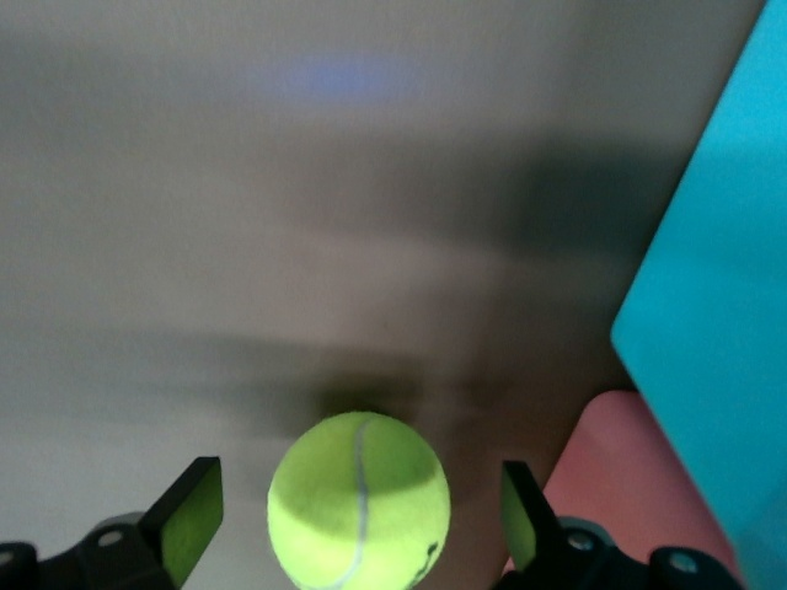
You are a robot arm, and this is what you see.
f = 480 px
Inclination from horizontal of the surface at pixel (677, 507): 82°
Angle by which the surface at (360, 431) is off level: 88°
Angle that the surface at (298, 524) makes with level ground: 51°
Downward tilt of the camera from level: 62°
